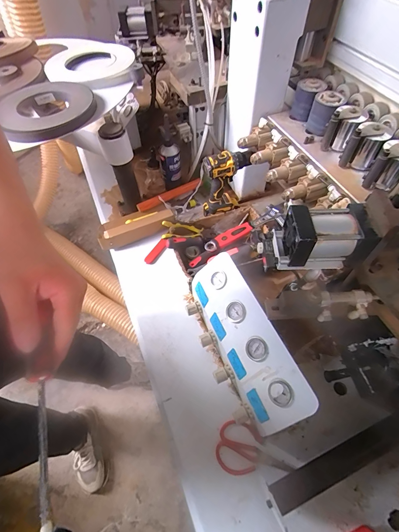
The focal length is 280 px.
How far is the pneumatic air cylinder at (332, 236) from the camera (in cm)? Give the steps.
Opposite edges: (272, 240), (379, 237)
Physical size ≈ 17.7 cm
Size in pixels = √((379 - 272)² + (240 - 237)²) = 107 px
Distance from the camera = focal length · physical size / size in pixels = 280 · 17.7 / 107 = 46.3 cm
